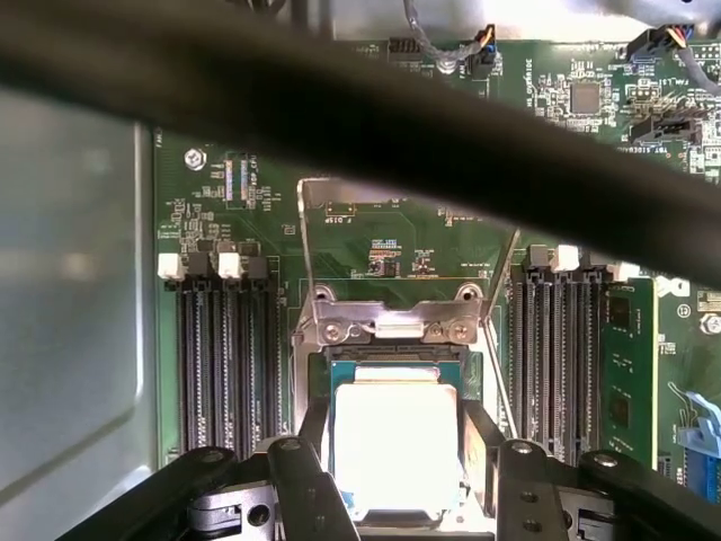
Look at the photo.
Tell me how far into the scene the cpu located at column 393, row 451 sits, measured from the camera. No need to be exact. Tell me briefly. It's roughly 0.15 m from the lens.
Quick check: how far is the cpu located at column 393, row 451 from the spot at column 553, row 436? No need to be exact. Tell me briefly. Approximately 0.06 m.
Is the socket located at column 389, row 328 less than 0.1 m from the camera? no
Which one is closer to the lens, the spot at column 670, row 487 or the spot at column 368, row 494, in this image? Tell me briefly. It looks like the spot at column 670, row 487 is nearer.
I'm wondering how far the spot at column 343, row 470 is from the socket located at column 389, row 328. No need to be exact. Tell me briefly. Around 0.05 m, point to point.
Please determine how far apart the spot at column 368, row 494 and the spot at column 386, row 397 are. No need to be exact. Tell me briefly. Approximately 0.03 m.
